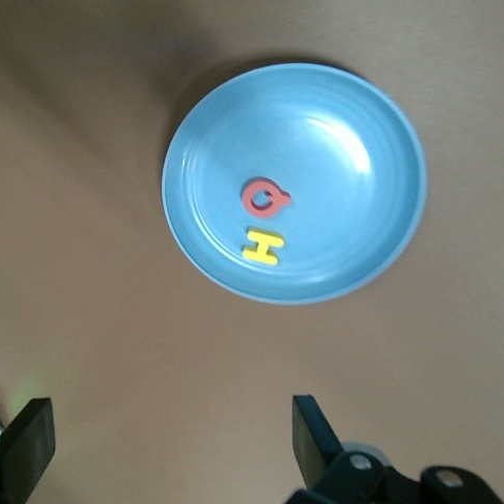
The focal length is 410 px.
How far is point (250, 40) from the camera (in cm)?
28.2
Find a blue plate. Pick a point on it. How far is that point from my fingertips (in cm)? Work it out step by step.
Where the fingertips would meet: pixel (173, 401), depth ≈ 16.4 cm
Blue plate: pixel (357, 117), depth ≈ 28.6 cm
Ahead = object depth − fingertip depth = 28.6 − 16.4 = 12.2 cm
Right of the fingertips ≈ 12.2 cm
Down from the fingertips ≈ -15.6 cm
Distance = √(ahead² + right² + down²) = √(12.2² + 12.2² + (-15.6)²) = 23.3 cm
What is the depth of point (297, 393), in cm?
45.6
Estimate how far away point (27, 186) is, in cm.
38.0
